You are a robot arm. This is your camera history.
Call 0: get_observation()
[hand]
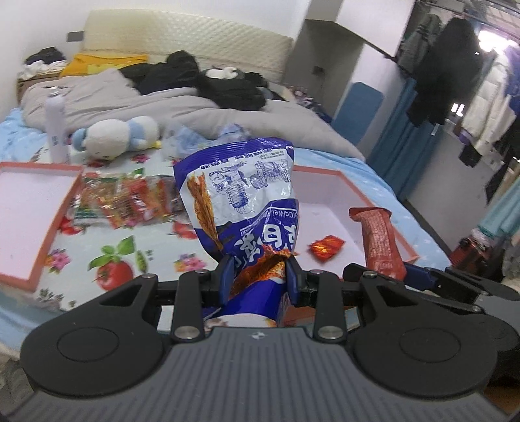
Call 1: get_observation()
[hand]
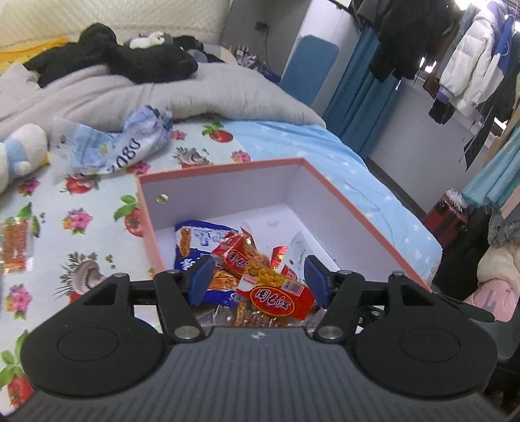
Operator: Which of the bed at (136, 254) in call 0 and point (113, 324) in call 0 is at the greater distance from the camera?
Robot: The bed at (136, 254) in call 0
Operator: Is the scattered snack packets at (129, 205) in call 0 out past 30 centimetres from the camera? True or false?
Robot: True
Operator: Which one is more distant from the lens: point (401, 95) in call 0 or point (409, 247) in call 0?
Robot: Point (401, 95) in call 0
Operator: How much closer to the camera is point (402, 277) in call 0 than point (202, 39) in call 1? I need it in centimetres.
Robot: 138.4 centimetres
